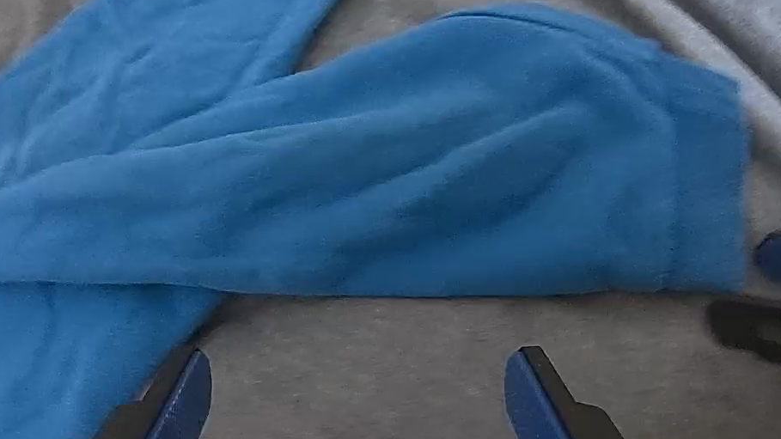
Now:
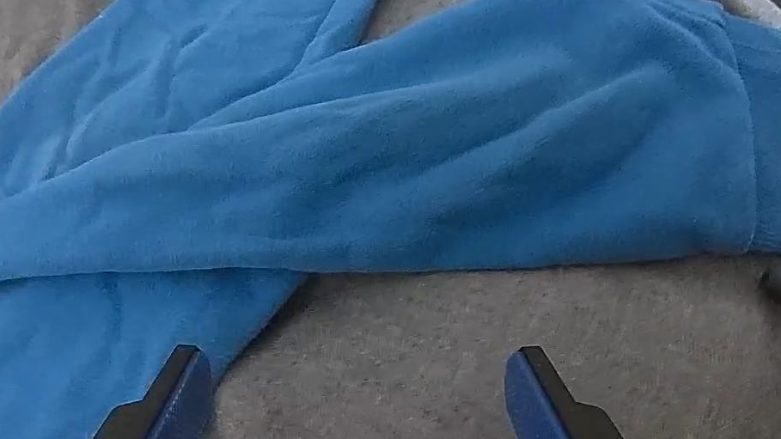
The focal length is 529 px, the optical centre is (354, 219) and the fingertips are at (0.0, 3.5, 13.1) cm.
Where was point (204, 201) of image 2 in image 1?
[134, 220]
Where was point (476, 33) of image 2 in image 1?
[400, 67]
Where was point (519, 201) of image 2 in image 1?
[425, 233]
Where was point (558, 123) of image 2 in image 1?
[471, 158]
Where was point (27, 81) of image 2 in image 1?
out of view
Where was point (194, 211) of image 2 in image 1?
[125, 229]
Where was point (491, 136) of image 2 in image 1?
[405, 168]
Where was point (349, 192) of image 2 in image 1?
[265, 218]
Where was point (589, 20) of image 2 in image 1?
[514, 57]
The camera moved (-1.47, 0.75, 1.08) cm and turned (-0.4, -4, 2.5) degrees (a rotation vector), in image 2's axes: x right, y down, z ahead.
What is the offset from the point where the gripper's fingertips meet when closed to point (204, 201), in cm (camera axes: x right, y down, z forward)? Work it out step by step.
Match in image 1: (134, 220)
Lens distortion: too large to triangulate
Depth ≈ 15.8 cm
Right of the camera = (x - centre x) × depth / focal length = (204 - 354) × 15.8 / 529 = -4.5 cm
Down from the camera = (y - centre y) × depth / focal length = (201 - 219) × 15.8 / 529 = -0.5 cm
Offset = (right, down, depth) - fingertips = (-4.5, -0.5, 15.8) - (0.0, 3.5, 13.1) = (-4.5, -4.0, 2.7) cm
Between the fingers? no
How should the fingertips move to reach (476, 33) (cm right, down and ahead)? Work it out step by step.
Match in image 1: (400, 67)
Lens distortion: too large to triangulate
Depth ≈ 16.8 cm
Right of the camera ≈ 4.1 cm
Down from the camera ≈ -6.3 cm
Offset = (right, down, depth) - fingertips = (4.1, -6.3, 16.8) - (0.0, 3.5, 13.1) = (4.1, -9.8, 3.7) cm
Between the fingers? no
